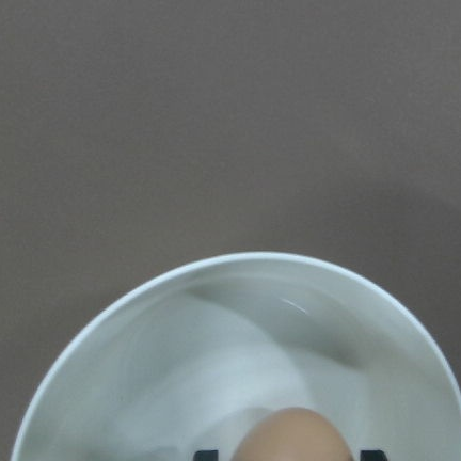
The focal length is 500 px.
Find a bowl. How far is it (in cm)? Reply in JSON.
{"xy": [231, 338], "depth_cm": 16.5}
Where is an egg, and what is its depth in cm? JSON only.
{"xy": [295, 433], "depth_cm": 15.1}
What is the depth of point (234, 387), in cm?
16.5
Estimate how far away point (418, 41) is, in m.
0.182
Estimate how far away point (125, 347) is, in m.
0.157
